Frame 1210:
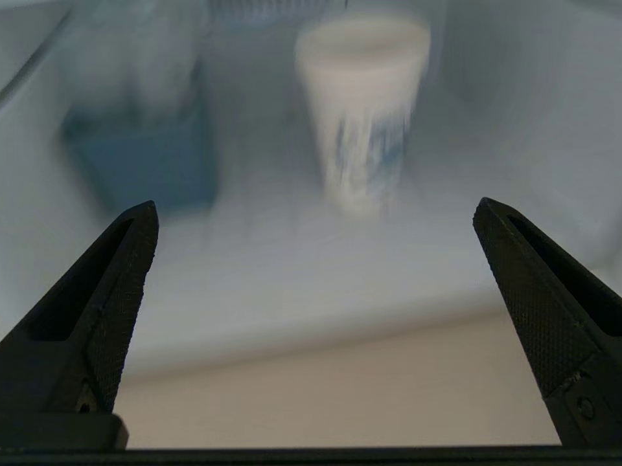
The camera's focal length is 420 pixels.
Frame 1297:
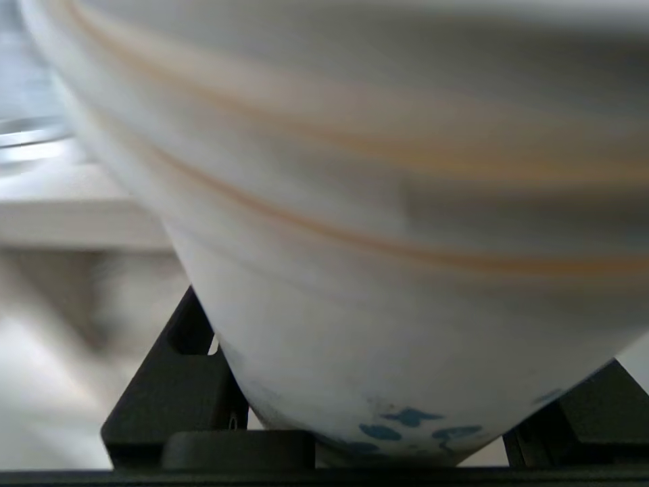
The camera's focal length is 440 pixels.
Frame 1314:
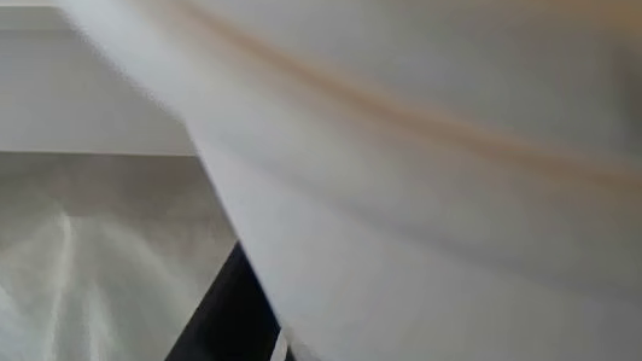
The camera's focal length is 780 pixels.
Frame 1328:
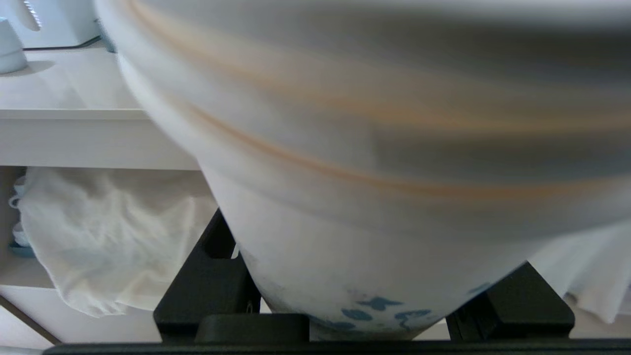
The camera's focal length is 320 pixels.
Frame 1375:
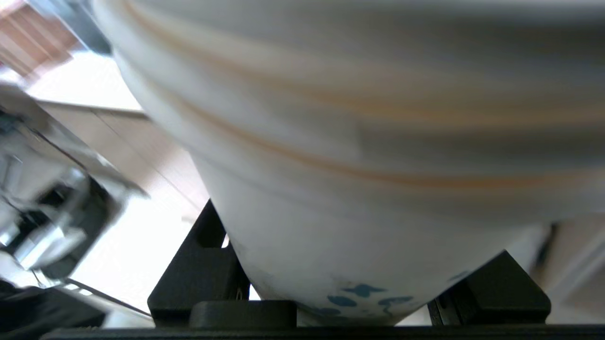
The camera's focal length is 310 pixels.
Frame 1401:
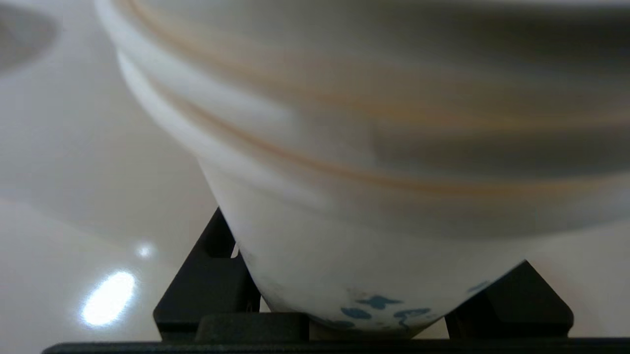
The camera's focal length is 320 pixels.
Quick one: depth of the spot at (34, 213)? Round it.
15 centimeters
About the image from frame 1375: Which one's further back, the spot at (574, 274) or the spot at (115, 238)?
the spot at (115, 238)
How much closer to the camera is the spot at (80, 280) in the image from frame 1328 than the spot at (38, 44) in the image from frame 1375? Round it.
35 centimeters
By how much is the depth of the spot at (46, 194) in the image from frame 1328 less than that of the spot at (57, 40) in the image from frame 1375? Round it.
38 centimeters
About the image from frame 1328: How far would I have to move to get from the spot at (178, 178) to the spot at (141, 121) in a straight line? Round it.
34 centimeters
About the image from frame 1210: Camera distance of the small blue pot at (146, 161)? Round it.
26 centimeters
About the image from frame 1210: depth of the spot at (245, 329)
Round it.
26 centimeters
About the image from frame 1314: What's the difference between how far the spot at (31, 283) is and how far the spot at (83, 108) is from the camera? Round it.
29 centimeters
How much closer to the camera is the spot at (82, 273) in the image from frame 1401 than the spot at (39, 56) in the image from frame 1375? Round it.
101 centimeters
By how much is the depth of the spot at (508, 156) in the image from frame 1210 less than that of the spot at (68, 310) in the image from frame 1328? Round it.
54 centimeters
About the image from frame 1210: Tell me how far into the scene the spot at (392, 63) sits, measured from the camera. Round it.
24 centimeters
